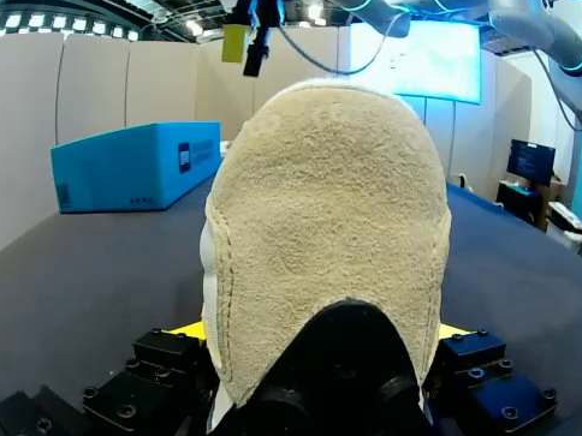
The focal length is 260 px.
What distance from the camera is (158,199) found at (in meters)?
0.37

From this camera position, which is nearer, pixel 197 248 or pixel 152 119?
pixel 197 248

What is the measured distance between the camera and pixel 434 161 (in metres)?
0.07

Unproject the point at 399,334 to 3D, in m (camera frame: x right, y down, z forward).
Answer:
(0.030, 0.033, 0.062)

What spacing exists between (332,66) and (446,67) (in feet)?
3.42

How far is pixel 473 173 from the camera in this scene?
6.279 ft

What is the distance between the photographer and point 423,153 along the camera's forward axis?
0.07 metres

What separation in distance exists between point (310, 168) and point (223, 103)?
8.928 feet

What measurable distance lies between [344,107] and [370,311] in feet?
0.18

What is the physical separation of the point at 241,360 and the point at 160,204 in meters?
0.38

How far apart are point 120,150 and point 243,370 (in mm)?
414

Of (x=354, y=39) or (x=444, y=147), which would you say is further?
(x=444, y=147)

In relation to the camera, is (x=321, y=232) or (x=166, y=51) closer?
(x=321, y=232)

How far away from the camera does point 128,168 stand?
0.35m

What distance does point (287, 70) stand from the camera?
213.5 centimetres

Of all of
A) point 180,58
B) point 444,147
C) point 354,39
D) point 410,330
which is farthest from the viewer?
point 180,58

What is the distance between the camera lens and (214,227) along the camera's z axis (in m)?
0.07

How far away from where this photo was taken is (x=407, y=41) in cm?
144.4

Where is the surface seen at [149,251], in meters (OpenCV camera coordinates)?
(-0.160, 0.036, 0.253)

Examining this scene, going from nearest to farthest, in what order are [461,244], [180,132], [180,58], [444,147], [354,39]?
[461,244], [180,132], [354,39], [444,147], [180,58]

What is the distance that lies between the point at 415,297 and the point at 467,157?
2449 millimetres

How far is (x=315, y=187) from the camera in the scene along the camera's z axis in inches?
2.59

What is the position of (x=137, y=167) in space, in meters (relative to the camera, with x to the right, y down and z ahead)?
(-0.250, -0.081, 0.353)
